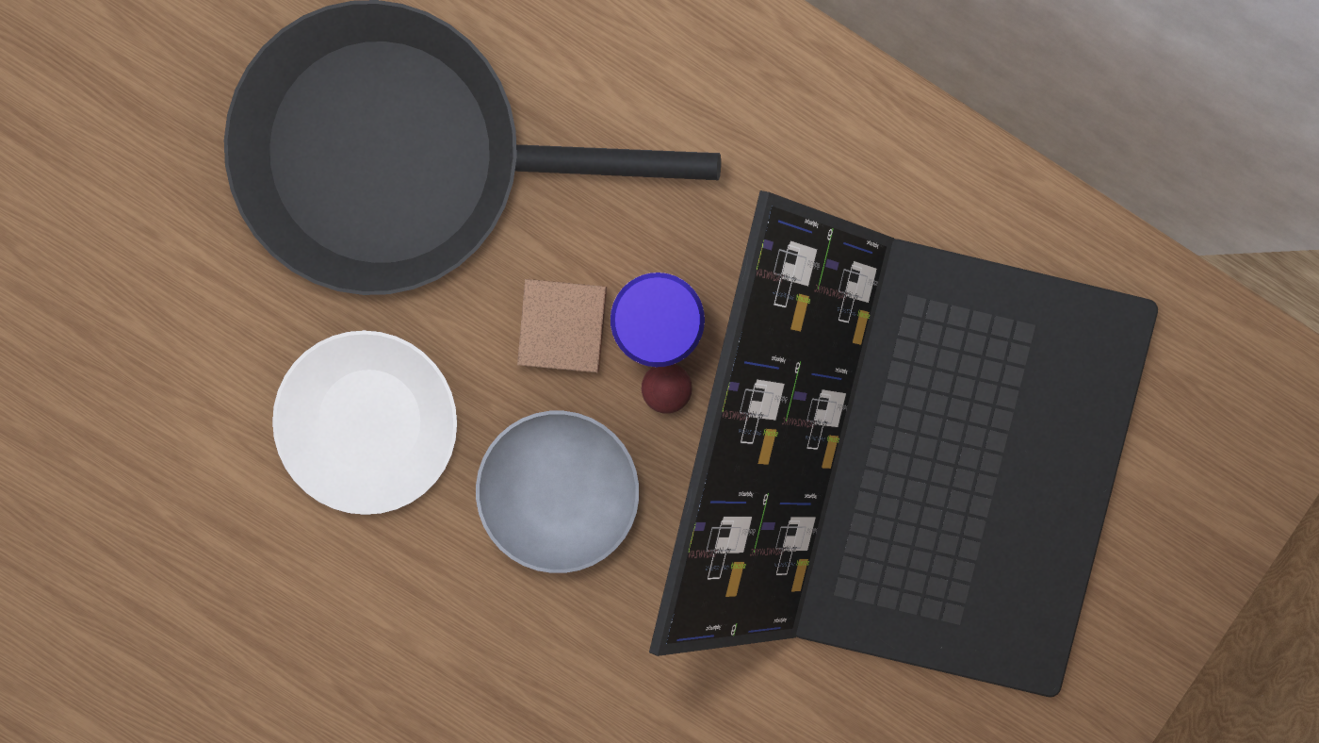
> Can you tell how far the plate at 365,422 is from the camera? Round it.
1.3 metres
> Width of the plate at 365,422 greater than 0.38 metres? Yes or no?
no
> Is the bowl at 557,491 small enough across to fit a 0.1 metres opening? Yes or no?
no
